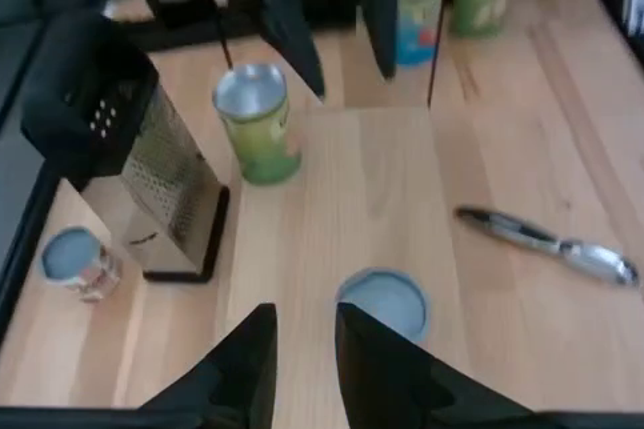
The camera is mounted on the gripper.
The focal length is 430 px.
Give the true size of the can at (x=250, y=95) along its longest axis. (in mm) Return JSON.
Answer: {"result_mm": 113}
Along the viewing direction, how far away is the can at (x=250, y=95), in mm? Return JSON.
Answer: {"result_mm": 380}
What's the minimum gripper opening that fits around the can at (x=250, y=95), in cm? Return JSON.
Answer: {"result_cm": 5.9}
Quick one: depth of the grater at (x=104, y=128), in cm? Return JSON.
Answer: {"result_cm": 30.6}
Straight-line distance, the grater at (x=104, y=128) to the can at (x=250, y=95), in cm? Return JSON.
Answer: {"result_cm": 13.4}
